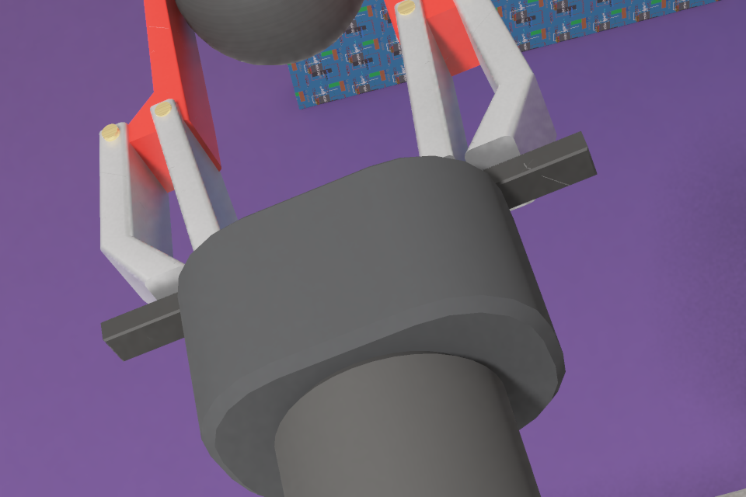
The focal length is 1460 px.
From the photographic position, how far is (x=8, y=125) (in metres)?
2.087

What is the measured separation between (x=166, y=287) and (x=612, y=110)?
1628mm

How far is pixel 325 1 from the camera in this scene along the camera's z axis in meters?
0.391

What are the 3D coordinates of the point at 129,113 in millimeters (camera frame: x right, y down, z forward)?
(-344, -191, 2063)

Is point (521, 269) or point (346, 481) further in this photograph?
point (521, 269)

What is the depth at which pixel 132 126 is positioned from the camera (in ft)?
1.229

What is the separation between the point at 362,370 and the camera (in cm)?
29.2

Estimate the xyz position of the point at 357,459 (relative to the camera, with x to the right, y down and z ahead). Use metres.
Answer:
(-0.003, 0.041, 0.281)

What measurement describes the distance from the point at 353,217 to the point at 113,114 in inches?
71.06

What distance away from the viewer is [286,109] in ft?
6.622

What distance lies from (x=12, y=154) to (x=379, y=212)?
1.814m

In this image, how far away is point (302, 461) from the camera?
0.291 m

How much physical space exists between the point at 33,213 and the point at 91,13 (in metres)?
0.411

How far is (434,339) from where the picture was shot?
0.973 feet

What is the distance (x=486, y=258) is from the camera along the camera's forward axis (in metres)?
0.301

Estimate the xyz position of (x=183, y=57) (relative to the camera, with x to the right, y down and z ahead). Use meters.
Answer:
(-0.051, -0.051, 0.392)

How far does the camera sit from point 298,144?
1.969 meters

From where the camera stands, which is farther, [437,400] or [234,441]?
[234,441]

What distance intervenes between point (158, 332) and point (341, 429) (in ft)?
0.255

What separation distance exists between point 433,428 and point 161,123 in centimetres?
12.6
